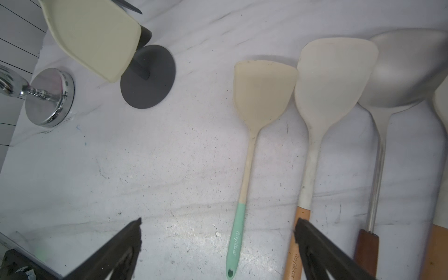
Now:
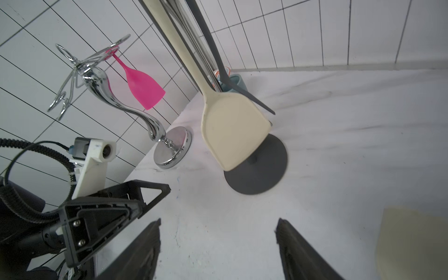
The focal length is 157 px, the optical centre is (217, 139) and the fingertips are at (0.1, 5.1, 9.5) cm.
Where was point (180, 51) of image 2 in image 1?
out of view
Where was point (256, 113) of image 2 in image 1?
[117, 10]
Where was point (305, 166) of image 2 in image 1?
[188, 64]
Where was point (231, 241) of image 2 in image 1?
[149, 147]
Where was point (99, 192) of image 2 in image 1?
out of view
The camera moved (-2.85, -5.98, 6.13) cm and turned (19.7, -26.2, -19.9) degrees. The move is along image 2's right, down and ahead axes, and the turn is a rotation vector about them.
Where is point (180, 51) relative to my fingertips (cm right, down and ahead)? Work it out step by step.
Same point in image 1: out of view, so can't triangulate
Depth by eye ~ 16.4 cm
Right of the camera ~ -3.8 cm
Down from the camera ~ -8.6 cm
Offset = (right, down, depth) - fingertips = (-3.8, -8.6, 16.4) - (0.1, 5.1, 9.5) = (-3.9, -13.7, 6.9) cm
Would closing now pinch that exact spot? no
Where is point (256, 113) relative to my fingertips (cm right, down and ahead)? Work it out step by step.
Same point in image 1: (117, 10)
Lens distortion: small, but non-square pixels can throw off triangulation
Depth by eye ~ 22.7 cm
Right of the camera ~ 5.7 cm
Down from the camera ~ -3.5 cm
Offset = (right, down, depth) - fingertips = (5.7, -3.5, 22.7) - (0.1, 5.1, 9.5) = (5.6, -8.6, 13.2) cm
Would closing now pinch that exact spot? no
